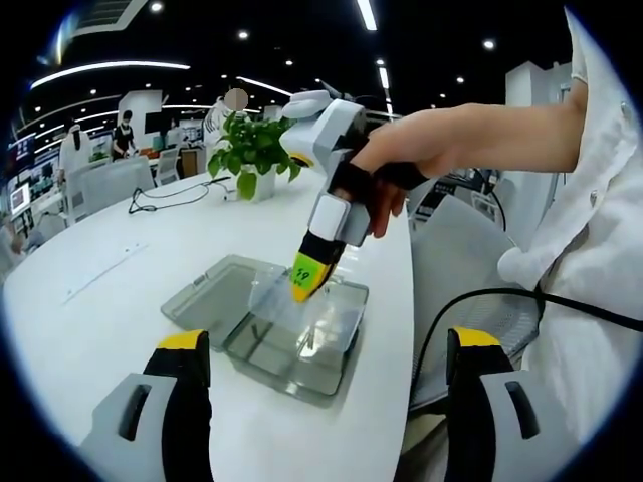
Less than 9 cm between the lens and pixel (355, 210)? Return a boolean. false
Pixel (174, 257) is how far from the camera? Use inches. 13.6 in
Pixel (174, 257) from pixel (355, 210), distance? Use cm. 38.1 cm
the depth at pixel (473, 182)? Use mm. 2349 mm
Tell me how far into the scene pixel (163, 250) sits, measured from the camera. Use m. 0.362 m
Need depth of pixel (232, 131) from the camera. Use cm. 59.0 cm
